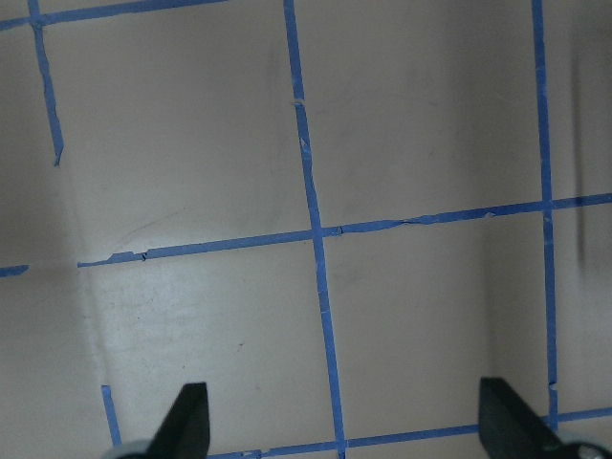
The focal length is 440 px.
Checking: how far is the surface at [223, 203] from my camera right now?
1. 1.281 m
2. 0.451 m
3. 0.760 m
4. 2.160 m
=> 2.
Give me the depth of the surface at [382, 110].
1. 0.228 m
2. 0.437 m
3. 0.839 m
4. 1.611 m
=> 2.
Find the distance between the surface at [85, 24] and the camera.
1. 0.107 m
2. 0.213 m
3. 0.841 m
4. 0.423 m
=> 4.
